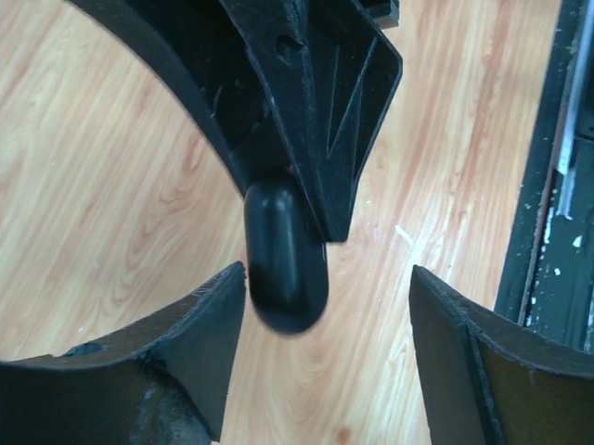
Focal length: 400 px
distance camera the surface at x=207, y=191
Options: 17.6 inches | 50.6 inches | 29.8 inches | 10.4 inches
17.6 inches

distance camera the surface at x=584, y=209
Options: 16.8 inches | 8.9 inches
16.8 inches

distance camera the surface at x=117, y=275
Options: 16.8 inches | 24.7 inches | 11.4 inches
16.8 inches

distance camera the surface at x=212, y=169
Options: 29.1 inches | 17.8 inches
17.8 inches

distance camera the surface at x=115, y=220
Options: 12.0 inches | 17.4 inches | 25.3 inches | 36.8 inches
17.4 inches

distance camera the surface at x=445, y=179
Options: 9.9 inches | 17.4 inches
17.4 inches

